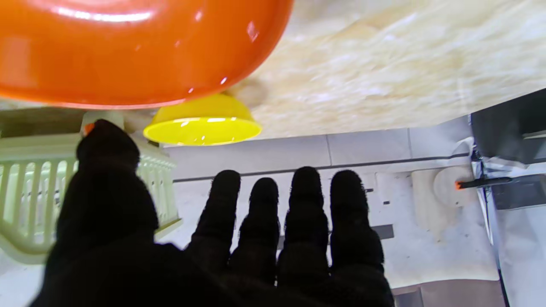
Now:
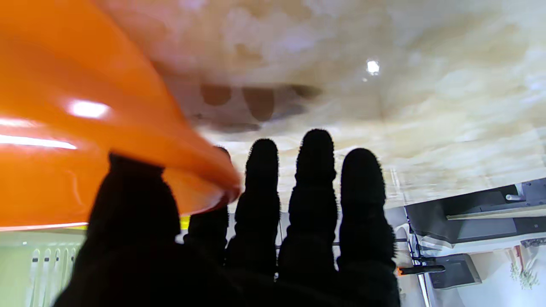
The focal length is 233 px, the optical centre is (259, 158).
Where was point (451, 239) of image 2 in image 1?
[526, 160]
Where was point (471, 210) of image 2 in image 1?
out of view
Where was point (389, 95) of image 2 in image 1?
out of view
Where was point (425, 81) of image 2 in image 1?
out of view
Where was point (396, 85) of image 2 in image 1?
out of view
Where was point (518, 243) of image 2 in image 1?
out of view
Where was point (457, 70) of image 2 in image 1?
out of view
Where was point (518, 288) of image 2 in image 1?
out of view
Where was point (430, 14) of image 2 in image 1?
out of view
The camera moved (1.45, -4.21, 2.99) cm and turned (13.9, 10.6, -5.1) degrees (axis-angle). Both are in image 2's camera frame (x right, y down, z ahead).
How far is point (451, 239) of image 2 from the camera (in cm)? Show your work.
In image 1: (526, 160)
Lens distortion: too large to triangulate
Depth by eye ~ 143.6 cm
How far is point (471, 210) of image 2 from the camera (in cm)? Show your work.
In image 1: out of view, so can't triangulate
Depth by eye ~ 141.8 cm
